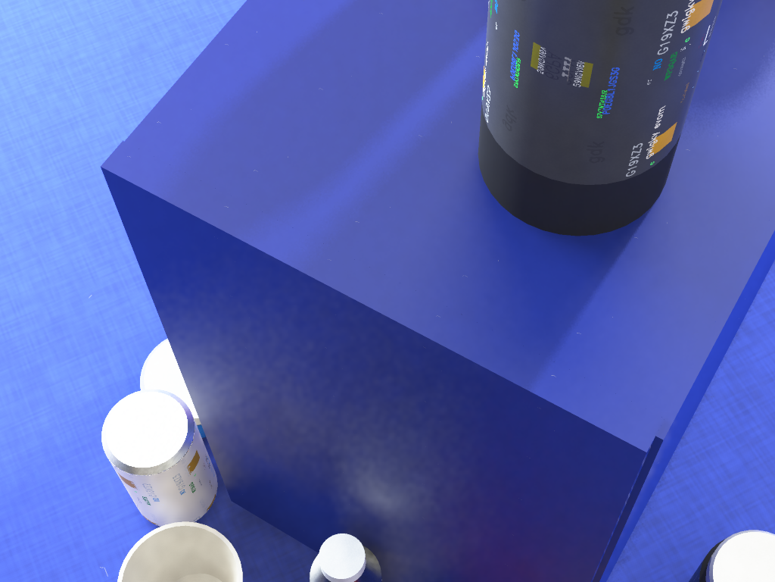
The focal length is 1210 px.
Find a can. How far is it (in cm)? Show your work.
Location: (160, 457)
Endpoints: (118, 475), (202, 441)
Size in pixels = sqrt((202 - 118)^2 + (475 - 441)^2) = 91 px
Real size: about 6.3 cm
Distance from the camera = focal length * real size / size in pixels = 1210 * 6.3 / 91 = 83.8 cm
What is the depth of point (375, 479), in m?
0.712
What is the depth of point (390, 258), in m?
0.537
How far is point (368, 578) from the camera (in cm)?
80.4
